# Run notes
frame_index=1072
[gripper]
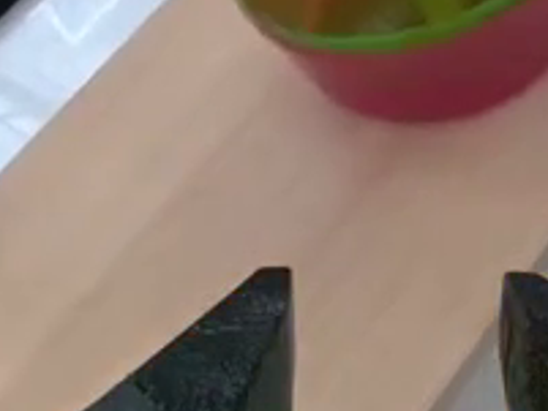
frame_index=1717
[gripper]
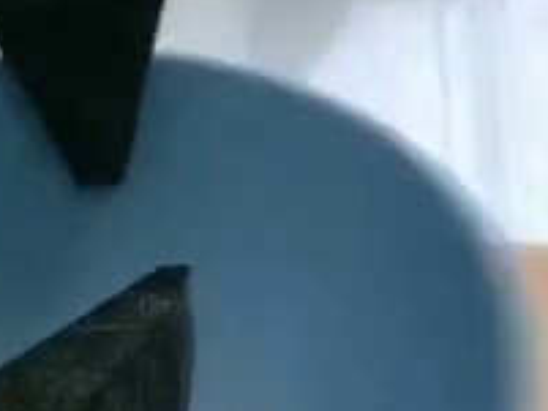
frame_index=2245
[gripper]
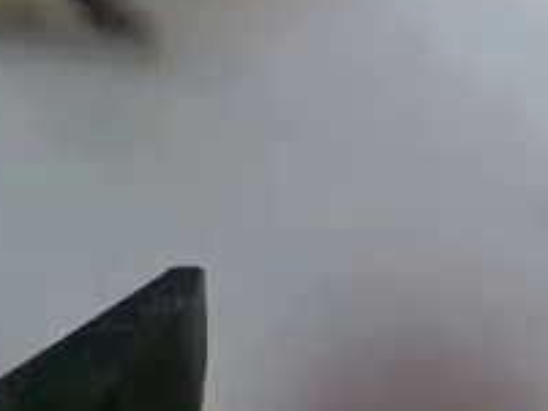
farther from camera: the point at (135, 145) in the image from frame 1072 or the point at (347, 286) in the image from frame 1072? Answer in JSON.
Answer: {"value": "point at (135, 145) in the image from frame 1072"}
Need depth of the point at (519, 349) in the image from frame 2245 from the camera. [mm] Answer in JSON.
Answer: {"value_mm": 346}
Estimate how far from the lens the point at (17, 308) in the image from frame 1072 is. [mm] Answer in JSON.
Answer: {"value_mm": 306}
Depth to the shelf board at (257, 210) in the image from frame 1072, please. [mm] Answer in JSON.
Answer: {"value_mm": 291}
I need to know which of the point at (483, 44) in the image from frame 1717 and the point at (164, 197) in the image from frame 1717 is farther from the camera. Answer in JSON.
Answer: {"value": "point at (483, 44) in the image from frame 1717"}
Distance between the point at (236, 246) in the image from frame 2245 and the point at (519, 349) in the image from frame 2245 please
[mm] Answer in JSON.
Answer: {"value_mm": 120}
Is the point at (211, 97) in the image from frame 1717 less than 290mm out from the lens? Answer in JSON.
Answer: {"value": true}
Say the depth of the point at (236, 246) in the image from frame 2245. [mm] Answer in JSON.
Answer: {"value_mm": 361}
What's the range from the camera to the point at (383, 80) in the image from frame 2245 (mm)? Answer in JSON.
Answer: {"value_mm": 344}
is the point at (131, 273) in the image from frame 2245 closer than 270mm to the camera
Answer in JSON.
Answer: {"value": false}
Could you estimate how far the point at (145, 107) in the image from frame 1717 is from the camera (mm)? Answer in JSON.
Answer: {"value_mm": 194}
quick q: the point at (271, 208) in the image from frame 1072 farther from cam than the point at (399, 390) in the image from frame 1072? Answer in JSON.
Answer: {"value": true}
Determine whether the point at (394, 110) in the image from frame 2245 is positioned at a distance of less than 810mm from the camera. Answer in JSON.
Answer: {"value": true}
